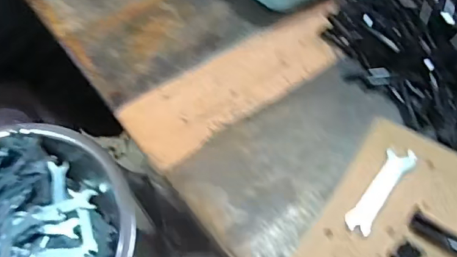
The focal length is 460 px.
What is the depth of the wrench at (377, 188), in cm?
46.6
